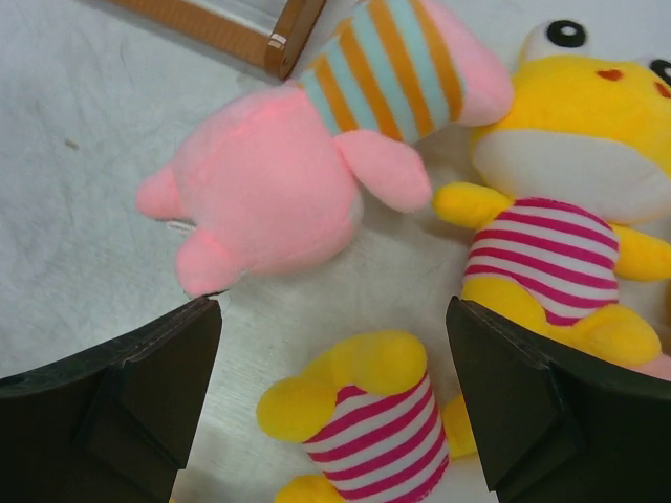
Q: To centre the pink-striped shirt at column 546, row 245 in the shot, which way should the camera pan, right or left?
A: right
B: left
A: A: right
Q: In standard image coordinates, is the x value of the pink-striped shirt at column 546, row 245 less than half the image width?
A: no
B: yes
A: A: no
